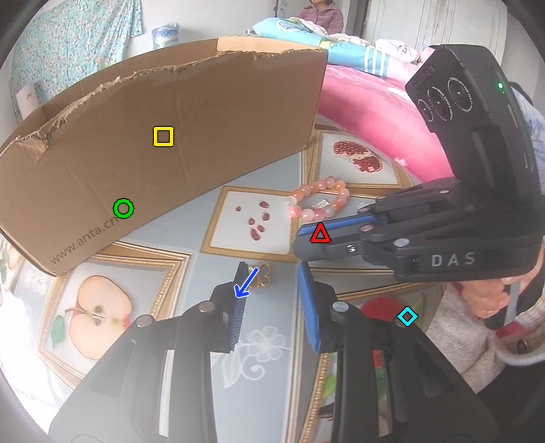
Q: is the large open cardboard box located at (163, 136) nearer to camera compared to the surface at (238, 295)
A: No.
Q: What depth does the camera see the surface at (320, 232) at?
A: Approximately 124 mm.
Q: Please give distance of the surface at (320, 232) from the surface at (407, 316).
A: Approximately 92 mm.
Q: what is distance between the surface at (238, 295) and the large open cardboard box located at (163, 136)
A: Approximately 109 mm.
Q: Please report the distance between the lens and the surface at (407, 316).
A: Approximately 116 mm.
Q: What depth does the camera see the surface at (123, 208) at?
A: Approximately 129 mm.
